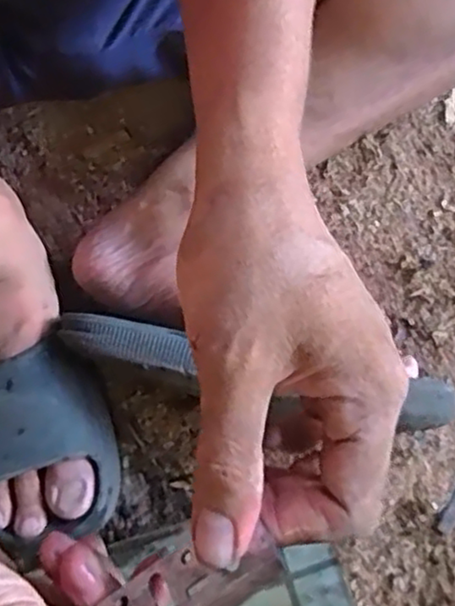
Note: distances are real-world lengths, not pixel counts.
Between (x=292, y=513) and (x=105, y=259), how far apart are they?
0.927 feet

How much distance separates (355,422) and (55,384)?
0.282 metres

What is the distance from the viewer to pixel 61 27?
1.252ft

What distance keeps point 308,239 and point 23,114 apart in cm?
40.0

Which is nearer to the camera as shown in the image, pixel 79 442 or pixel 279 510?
pixel 279 510

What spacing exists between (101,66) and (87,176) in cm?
12.9

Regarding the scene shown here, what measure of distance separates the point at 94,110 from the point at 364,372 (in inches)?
15.87

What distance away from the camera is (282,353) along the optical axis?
22.5cm

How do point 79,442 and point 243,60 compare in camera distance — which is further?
point 79,442

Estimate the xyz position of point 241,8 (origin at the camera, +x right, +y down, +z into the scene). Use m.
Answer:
(0.005, -0.119, 0.261)

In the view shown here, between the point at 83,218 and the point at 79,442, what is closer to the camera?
the point at 79,442

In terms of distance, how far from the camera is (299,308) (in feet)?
0.736

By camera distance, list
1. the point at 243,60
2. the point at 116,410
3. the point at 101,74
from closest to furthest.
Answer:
the point at 243,60 → the point at 101,74 → the point at 116,410

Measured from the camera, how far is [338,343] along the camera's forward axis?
0.739ft

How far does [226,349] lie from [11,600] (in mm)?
101

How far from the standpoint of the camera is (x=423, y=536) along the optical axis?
1.593ft

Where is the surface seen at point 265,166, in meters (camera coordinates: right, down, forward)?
(0.014, -0.049, 0.239)

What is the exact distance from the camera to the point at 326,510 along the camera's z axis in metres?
0.231

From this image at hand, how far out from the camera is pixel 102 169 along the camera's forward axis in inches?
21.38

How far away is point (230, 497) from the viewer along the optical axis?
8.76 inches

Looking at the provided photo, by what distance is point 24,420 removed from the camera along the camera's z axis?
0.458 metres

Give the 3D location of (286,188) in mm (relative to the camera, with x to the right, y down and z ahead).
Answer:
(21, -41, 238)

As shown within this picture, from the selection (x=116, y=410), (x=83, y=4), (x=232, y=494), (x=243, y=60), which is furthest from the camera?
(x=116, y=410)
